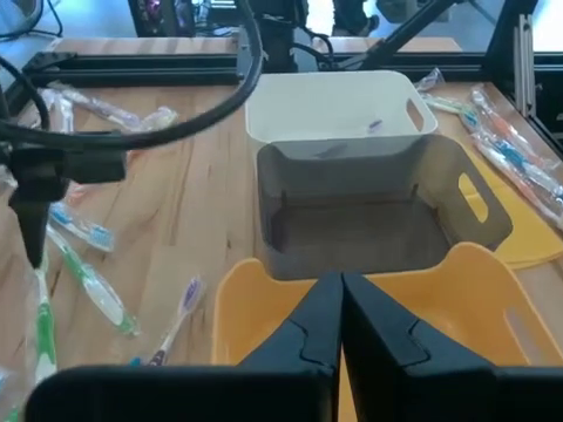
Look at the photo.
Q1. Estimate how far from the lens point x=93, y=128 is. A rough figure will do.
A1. 524 millimeters

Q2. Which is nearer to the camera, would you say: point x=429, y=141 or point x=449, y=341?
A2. Point x=449, y=341

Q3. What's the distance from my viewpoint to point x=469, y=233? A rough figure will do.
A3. 339 millimeters

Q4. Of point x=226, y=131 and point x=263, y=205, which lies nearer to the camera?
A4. Point x=263, y=205

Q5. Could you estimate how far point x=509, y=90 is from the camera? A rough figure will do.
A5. 587 millimeters

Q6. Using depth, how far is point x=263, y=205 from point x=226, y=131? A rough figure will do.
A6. 172 millimeters

